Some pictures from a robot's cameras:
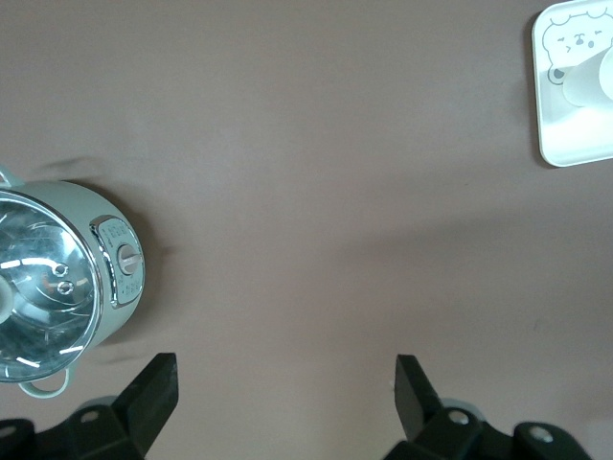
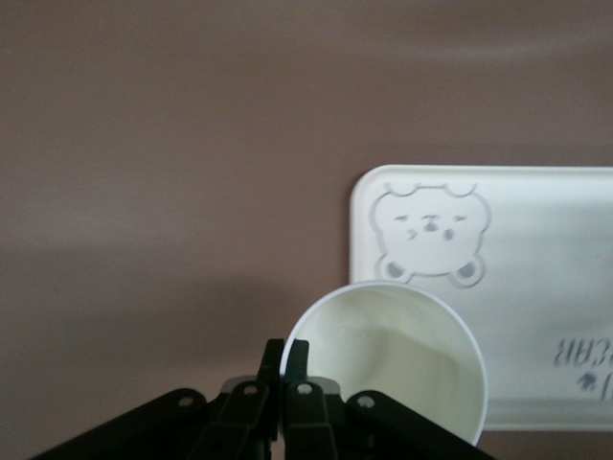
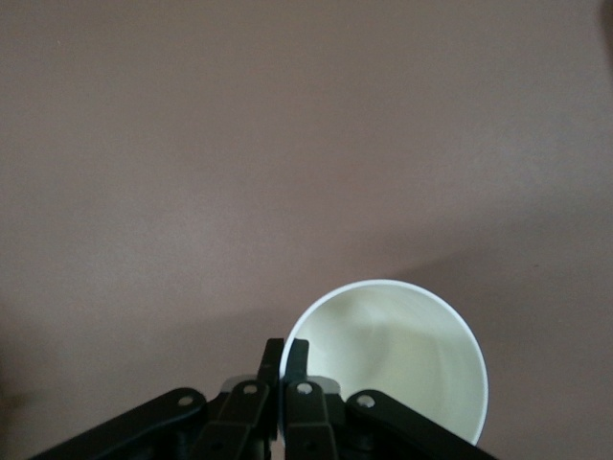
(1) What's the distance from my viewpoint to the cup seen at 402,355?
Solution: Approx. 0.189 m.
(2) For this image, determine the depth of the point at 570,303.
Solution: Approx. 0.310 m.
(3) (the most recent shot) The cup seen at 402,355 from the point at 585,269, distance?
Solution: Approx. 0.224 m.
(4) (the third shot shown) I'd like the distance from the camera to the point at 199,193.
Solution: Approx. 0.322 m.
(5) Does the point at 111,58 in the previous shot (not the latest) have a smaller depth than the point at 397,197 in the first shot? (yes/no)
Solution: Yes.
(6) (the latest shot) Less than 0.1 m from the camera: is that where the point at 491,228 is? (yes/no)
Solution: No.
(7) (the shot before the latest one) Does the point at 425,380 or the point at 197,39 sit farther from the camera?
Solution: The point at 197,39.
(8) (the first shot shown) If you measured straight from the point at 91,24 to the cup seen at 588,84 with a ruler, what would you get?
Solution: Approx. 0.689 m.
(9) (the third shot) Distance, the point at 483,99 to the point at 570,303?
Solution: Approx. 0.189 m.
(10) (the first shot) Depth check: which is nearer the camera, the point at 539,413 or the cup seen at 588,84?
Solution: The cup seen at 588,84.
